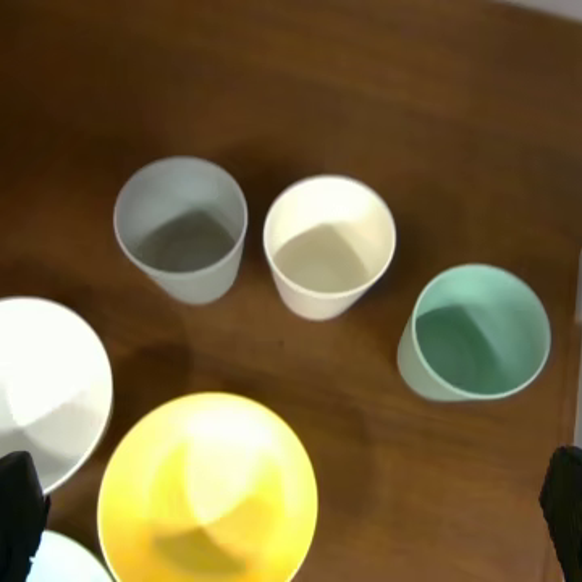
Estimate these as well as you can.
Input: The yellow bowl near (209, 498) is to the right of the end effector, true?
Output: no
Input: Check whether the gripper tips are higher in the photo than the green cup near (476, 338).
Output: no
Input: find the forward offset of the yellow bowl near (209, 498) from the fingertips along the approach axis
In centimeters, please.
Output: 16.7 centimeters
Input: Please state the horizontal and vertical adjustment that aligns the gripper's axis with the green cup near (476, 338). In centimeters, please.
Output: right 12.2 centimeters, down 11.5 centimeters
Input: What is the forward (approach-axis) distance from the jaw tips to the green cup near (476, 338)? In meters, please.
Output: 0.240 meters
